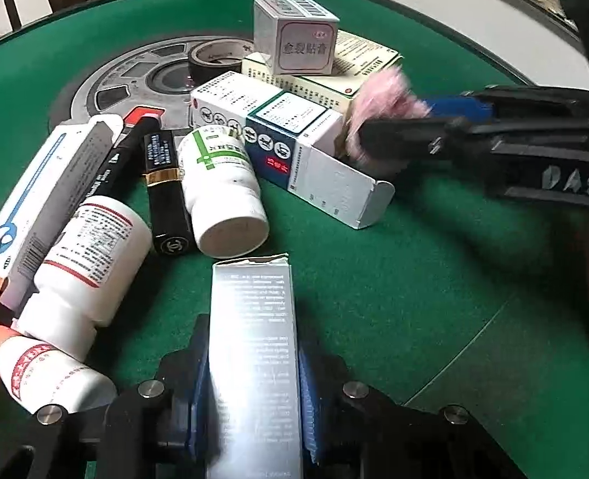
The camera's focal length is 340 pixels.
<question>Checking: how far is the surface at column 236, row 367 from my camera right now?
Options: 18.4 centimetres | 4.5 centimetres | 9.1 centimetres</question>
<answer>9.1 centimetres</answer>
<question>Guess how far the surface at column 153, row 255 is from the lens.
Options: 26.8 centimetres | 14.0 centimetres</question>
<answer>14.0 centimetres</answer>
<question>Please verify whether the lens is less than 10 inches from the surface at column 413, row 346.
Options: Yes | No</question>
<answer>Yes</answer>
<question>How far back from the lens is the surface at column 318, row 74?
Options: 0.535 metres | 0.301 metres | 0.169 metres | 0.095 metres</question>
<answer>0.169 metres</answer>
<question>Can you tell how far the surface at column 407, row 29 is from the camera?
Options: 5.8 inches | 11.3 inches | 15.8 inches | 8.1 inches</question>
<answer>15.8 inches</answer>
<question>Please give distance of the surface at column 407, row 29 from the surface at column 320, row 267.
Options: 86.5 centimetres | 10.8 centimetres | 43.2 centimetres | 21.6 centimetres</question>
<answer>43.2 centimetres</answer>
